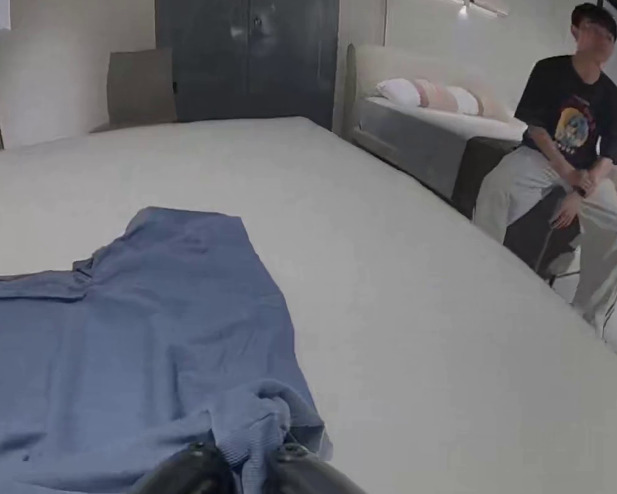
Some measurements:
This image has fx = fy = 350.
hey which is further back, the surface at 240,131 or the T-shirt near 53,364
the surface at 240,131
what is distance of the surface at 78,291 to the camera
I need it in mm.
303 mm
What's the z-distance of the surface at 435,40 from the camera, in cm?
284.2 cm
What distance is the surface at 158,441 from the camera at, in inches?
6.7 in
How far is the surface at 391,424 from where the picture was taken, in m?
0.227 m
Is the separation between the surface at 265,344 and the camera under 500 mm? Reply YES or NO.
YES
